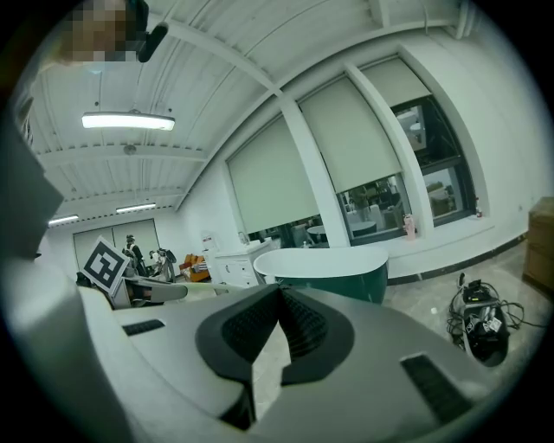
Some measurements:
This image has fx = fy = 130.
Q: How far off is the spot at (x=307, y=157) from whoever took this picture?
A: About 1.42 m.
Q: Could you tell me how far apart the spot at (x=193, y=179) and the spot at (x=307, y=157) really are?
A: About 3.14 m.
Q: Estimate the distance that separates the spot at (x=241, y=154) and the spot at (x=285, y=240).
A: About 1.80 m.
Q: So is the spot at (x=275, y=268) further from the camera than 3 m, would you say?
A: Nope.
